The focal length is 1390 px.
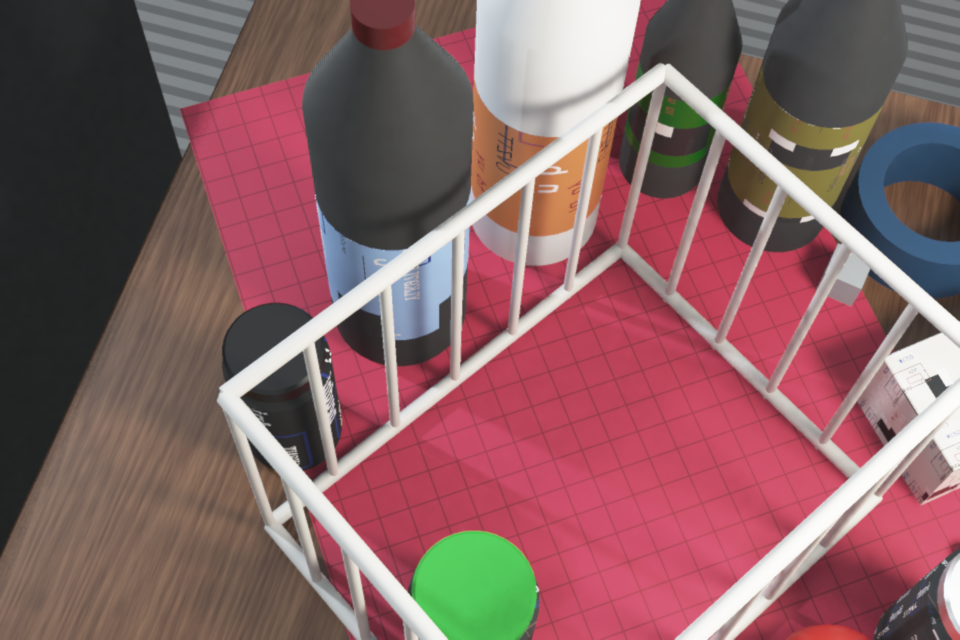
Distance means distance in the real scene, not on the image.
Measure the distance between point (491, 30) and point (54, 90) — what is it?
49.7 centimetres

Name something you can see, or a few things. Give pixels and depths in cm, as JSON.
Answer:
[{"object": "jar", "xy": [477, 588], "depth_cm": 72.6}]

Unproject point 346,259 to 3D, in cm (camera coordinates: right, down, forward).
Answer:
(-7.6, -3.4, 78.7)

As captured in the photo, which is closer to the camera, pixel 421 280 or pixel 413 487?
pixel 421 280

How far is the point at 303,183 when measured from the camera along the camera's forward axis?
95.8 cm

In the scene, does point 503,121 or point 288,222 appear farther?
point 288,222

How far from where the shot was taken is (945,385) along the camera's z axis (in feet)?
2.733

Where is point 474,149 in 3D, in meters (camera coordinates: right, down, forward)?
(-0.003, -0.106, 0.865)

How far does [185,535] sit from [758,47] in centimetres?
126.5

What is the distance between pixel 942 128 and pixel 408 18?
0.457 metres

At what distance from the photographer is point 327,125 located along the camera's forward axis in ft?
2.257

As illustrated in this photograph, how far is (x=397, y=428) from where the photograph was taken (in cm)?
87.0

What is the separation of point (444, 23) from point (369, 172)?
0.364 metres

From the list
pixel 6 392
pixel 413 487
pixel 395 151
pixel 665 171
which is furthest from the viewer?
pixel 6 392

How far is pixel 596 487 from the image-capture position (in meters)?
0.867

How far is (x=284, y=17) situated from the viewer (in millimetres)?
1022

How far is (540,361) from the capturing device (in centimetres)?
90.4

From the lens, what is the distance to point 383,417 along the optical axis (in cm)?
88.3
